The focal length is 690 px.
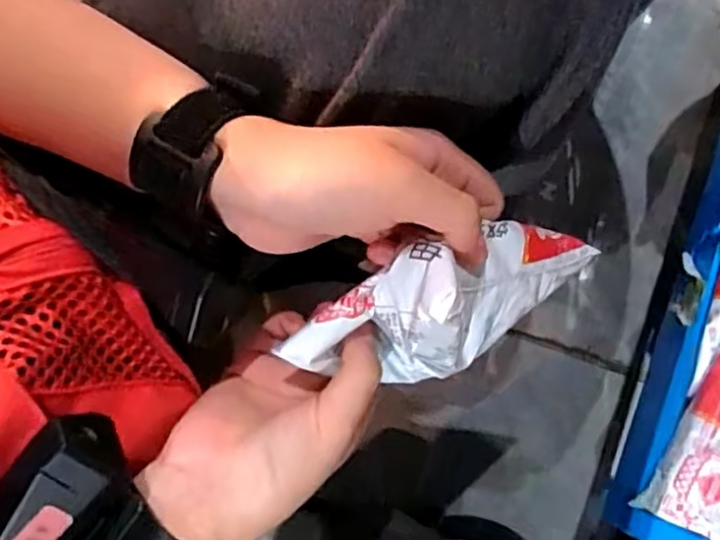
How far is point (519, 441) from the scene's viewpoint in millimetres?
715

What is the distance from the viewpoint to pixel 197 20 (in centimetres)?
27.7

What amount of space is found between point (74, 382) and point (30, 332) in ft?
0.092

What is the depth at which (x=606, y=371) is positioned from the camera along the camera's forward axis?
713mm

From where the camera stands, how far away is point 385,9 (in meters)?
0.239

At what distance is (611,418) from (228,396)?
0.522m

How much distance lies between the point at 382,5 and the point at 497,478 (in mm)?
569

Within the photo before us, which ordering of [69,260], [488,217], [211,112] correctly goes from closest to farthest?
[211,112]
[488,217]
[69,260]

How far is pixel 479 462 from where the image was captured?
0.711m

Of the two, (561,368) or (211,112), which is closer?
(211,112)

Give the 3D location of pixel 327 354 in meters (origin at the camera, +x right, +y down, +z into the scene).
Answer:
(-0.014, 0.037, 0.305)

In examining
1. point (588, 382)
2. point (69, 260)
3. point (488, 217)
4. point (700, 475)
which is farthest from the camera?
point (588, 382)

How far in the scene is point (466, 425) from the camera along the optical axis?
71.5 centimetres

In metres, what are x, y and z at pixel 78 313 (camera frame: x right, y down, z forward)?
(-0.129, 0.019, 0.320)

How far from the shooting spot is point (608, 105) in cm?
75.6

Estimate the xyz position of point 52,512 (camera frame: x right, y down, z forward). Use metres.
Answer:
(-0.108, 0.085, 0.251)

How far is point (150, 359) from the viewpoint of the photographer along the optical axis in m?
0.345

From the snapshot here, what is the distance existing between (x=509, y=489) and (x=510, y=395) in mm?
92

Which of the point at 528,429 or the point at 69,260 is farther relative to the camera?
the point at 528,429

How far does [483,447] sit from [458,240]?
50.5 cm

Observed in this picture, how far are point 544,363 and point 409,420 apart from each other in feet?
0.500

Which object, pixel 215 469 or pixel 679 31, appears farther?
pixel 679 31

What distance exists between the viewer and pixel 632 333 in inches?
28.24
